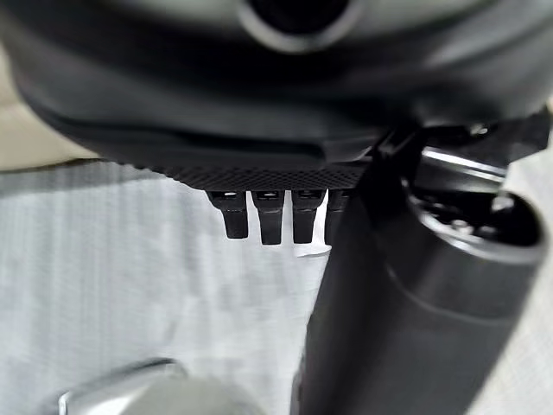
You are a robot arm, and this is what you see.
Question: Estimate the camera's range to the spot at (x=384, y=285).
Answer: 5.4 centimetres

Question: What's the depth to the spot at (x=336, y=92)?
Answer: 4.7 centimetres

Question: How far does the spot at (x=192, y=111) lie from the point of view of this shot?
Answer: 5.2 centimetres

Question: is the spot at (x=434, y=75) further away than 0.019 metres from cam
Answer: Yes

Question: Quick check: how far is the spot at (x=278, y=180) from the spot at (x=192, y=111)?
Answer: 3.9 centimetres

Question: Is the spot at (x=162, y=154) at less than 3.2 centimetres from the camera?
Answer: No

